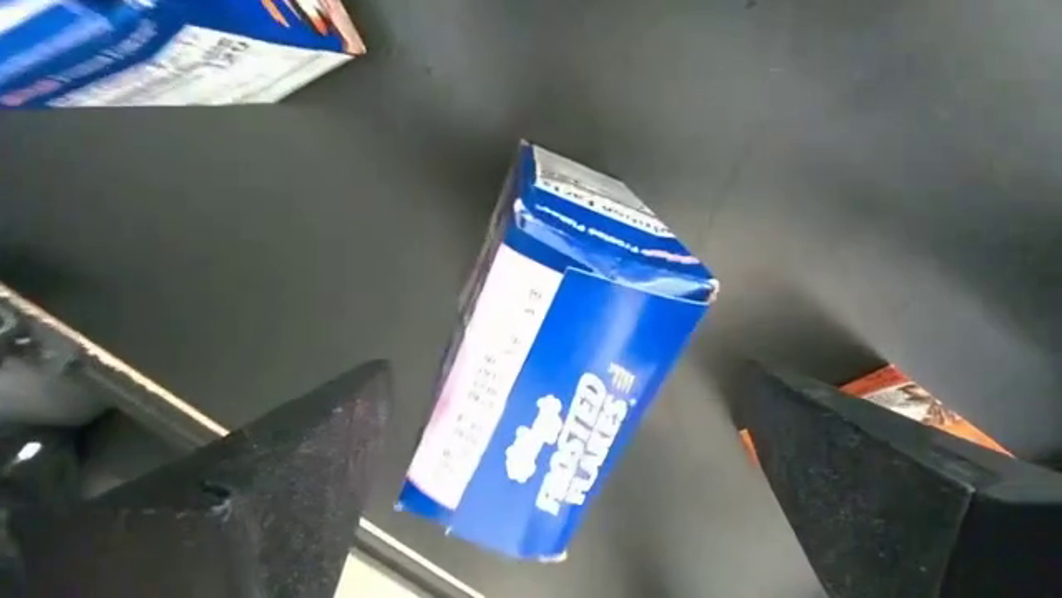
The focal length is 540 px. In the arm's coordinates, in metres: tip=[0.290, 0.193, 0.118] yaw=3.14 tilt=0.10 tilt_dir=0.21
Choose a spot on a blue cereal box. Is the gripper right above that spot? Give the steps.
Blue cereal box: pixel (565, 382)
Where the gripper would land: (578, 386)
Offset right in the picture ≈ -0.003 m
Offset up in the picture ≈ 0.005 m
Picture right, in the arm's axes = (cos(yaw), sin(yaw)) = (cos(3.14), sin(3.14)) = (-1.000, 0.002)
Picture up, in the arm's axes = (-sin(yaw), cos(yaw)) = (-0.002, -1.000)
Move = offset right × picture right + offset up × picture up = -0.003 × (-1.000, 0.002) + 0.005 × (-0.002, -1.000) = (0.003, -0.005) m
Target = tip + move = (0.290, 0.193) + (0.003, -0.005) = (0.293, 0.188) m
Length of the move = √(0.003² + (-0.005)²) = 0.006 m
Lined up (within 0.02 m)? 0.006 < 0.02, so yes
